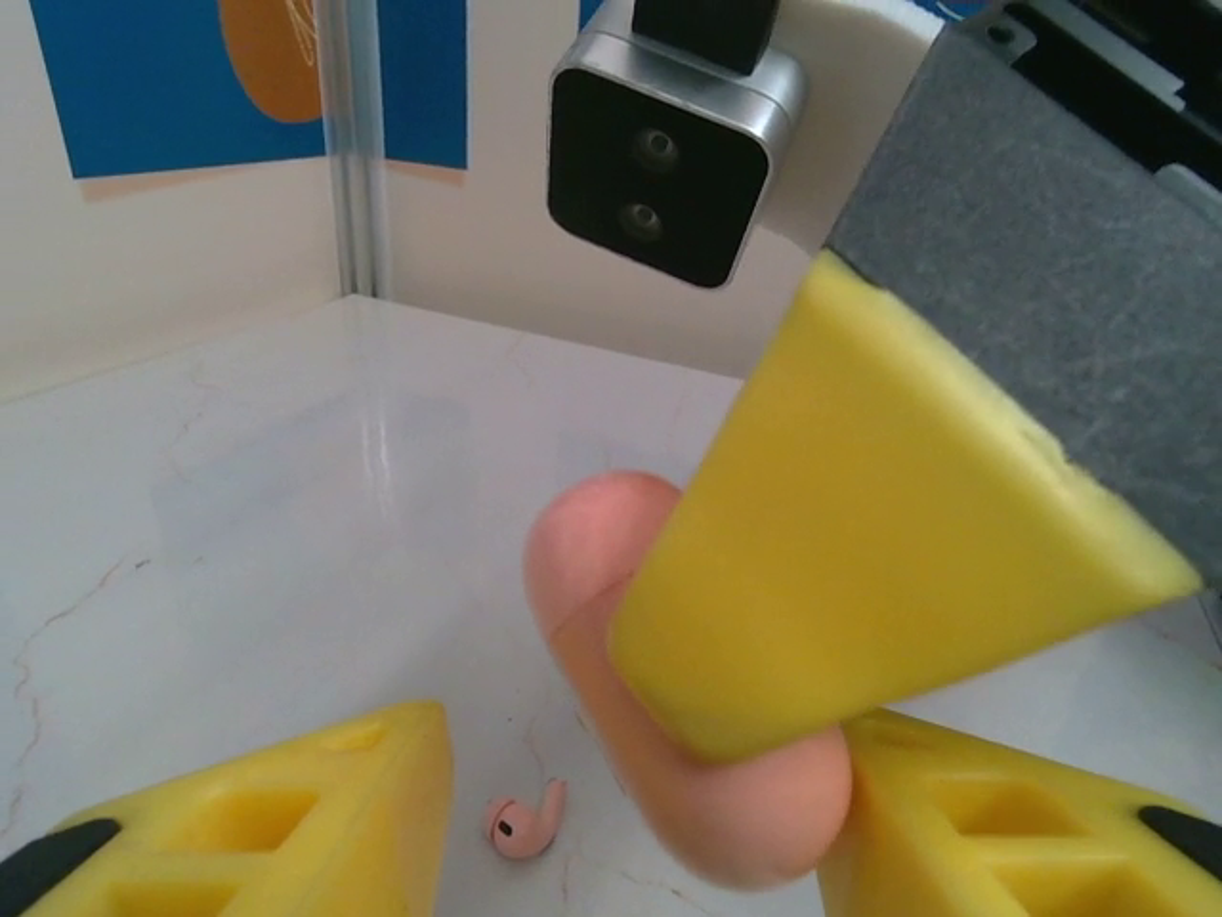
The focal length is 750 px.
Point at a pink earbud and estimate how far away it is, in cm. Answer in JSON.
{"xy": [520, 826], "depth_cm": 23.2}
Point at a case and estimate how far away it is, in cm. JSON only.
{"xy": [596, 574], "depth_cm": 7.7}
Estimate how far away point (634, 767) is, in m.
0.075
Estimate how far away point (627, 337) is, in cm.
71.7
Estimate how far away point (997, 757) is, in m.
0.072
